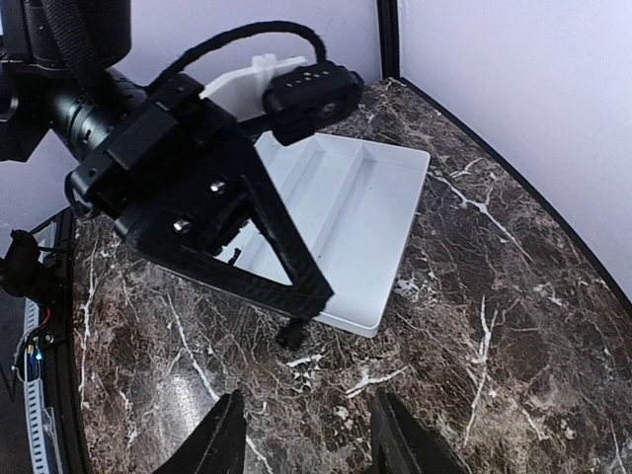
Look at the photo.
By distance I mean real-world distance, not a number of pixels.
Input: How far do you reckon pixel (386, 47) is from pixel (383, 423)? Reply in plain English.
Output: The segment joining pixel (386, 47) and pixel (383, 423) has a length of 70.5 centimeters.
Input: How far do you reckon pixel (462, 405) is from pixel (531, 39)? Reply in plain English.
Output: The segment joining pixel (462, 405) and pixel (531, 39) has a length of 44.2 centimeters.
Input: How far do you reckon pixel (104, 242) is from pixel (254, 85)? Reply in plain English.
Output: The segment joining pixel (104, 242) and pixel (254, 85) has a length of 48.3 centimeters.
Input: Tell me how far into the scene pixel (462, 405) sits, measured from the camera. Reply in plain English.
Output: Seen from the camera, pixel (462, 405) lies at a depth of 29.3 centimeters.
